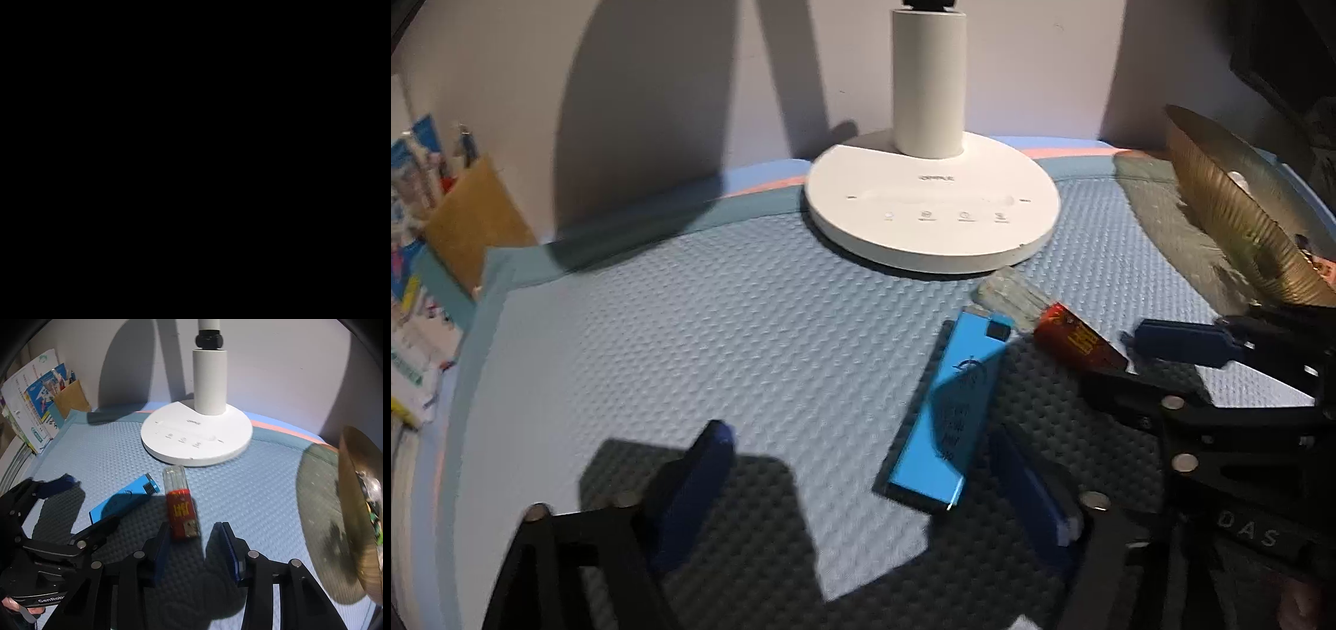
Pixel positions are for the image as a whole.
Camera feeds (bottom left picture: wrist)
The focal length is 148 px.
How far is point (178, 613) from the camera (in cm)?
8.5
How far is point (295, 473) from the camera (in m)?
0.148
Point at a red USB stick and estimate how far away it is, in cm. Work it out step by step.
Location: (182, 513)
Endpoints: (167, 505), (192, 500)
Span in the image = sqrt((192 - 167)**2 + (505 - 500)**2) = 25 px
True span ~ 2.3 cm
Depth = focal length * true span / span in the image = 148 * 2.3 / 25 = 13.6 cm
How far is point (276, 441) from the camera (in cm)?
17.7
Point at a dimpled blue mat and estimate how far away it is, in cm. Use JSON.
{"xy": [251, 491], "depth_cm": 14.1}
